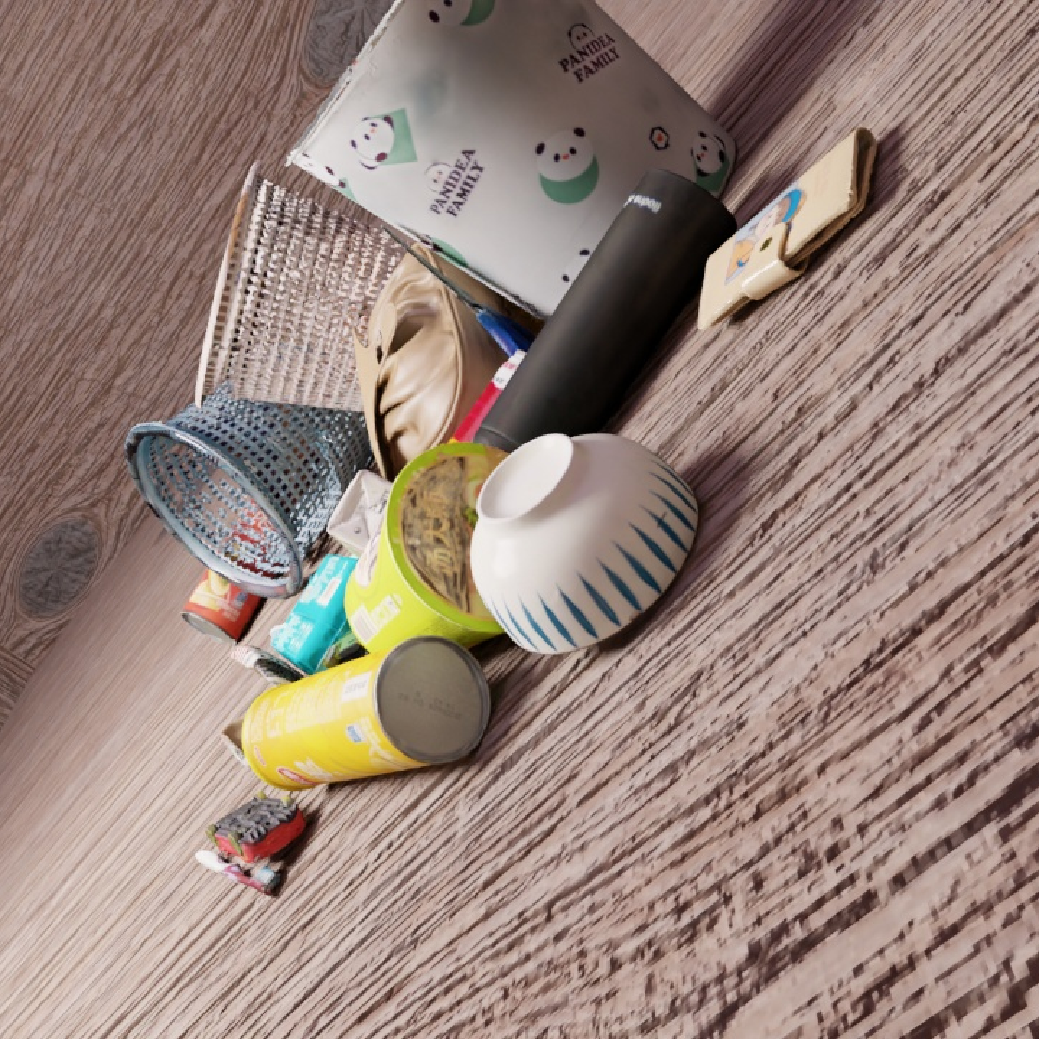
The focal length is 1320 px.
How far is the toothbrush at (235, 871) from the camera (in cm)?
92.1
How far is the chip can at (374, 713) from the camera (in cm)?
78.8
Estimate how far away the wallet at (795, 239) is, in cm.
72.5
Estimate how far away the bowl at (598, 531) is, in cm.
65.2
